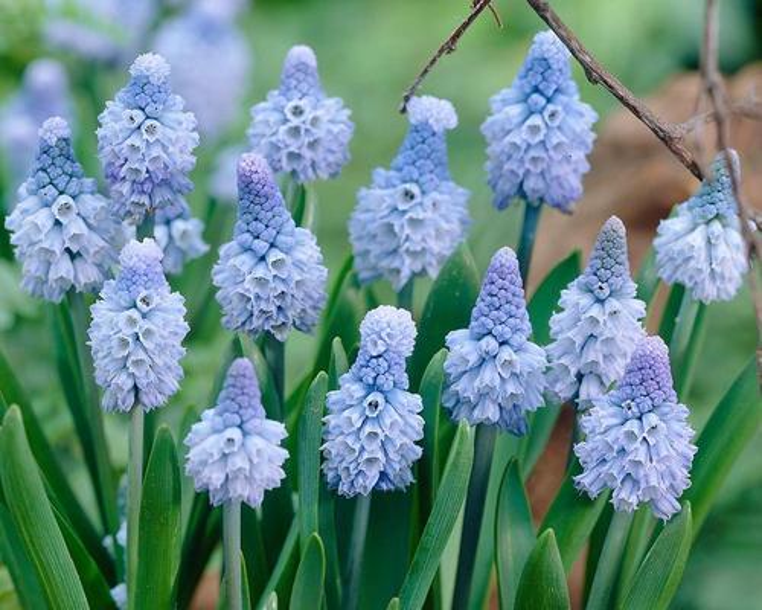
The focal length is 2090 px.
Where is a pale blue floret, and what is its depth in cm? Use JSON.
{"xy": [412, 203], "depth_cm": 49.9}
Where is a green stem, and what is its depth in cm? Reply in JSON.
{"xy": [528, 237], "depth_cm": 51.7}
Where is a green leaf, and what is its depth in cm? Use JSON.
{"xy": [310, 458], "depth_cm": 46.5}
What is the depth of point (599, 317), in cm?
46.2
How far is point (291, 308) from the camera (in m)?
0.473
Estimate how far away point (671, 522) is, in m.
0.465
